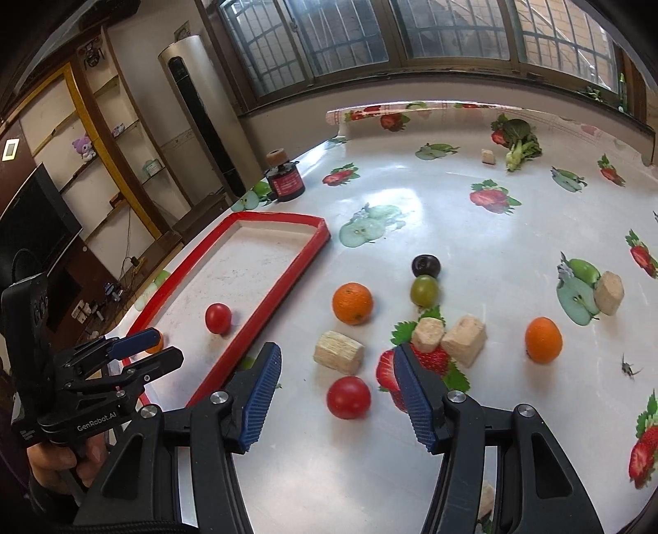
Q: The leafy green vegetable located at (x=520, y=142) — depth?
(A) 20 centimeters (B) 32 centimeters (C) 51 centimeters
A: (B)
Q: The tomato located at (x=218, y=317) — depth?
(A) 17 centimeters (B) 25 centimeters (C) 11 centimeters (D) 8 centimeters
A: (B)
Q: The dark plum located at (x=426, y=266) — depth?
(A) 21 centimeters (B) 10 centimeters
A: (A)
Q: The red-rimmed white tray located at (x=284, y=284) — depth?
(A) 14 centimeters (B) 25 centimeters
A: (B)
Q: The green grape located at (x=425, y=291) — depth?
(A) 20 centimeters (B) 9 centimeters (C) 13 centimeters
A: (A)
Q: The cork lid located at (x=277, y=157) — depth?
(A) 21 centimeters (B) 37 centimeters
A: (B)
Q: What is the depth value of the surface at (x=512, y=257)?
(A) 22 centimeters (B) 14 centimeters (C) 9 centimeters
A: (A)
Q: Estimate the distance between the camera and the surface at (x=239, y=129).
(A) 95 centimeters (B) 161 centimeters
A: (B)
